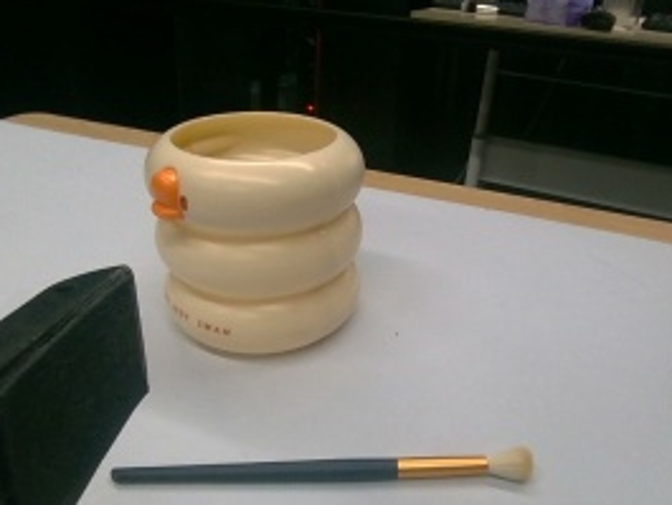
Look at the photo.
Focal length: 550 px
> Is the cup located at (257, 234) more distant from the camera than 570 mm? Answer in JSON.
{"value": false}
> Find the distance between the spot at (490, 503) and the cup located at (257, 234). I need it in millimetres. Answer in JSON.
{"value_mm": 141}
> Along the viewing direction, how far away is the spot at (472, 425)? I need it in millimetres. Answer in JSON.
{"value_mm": 234}
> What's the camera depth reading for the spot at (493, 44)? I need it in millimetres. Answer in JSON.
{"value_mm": 1058}
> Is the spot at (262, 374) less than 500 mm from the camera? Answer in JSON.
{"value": true}
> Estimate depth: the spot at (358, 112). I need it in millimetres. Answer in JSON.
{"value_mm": 1759}
